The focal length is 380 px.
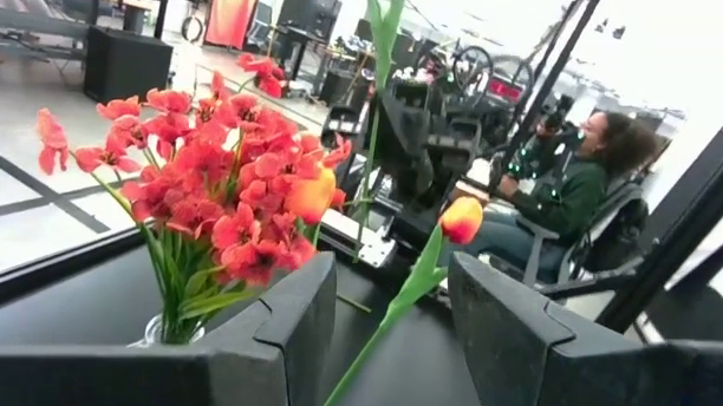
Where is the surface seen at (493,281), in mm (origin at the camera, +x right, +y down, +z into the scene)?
(29, 17, 83)

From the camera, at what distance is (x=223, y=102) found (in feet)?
0.740

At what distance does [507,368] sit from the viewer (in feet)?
0.235

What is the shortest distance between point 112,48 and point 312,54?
2876 mm

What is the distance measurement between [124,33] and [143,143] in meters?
3.693

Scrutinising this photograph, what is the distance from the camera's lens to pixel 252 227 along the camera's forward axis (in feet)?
0.673

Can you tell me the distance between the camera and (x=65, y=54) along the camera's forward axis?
325.1cm

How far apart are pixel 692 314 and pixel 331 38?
193.68 inches

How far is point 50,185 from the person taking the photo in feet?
6.533

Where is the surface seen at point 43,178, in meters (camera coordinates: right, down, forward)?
(-1.694, -0.129, 2.016)

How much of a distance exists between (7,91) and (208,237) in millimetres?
3581

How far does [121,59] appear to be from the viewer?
305.4 cm

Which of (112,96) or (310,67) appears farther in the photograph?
(310,67)

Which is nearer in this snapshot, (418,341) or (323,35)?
(418,341)

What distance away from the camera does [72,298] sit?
463 millimetres

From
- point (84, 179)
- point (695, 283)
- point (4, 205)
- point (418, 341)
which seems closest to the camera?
point (418, 341)

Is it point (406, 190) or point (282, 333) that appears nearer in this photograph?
point (282, 333)

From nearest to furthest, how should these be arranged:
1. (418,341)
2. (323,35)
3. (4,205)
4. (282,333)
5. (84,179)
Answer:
1. (282,333)
2. (418,341)
3. (4,205)
4. (84,179)
5. (323,35)

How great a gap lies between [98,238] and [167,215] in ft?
1.316

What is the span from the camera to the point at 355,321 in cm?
62.1

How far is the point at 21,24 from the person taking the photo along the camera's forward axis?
9.370 feet

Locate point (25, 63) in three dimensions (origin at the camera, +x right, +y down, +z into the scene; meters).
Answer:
(-2.897, -1.207, 3.275)

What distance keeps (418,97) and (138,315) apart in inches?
17.26
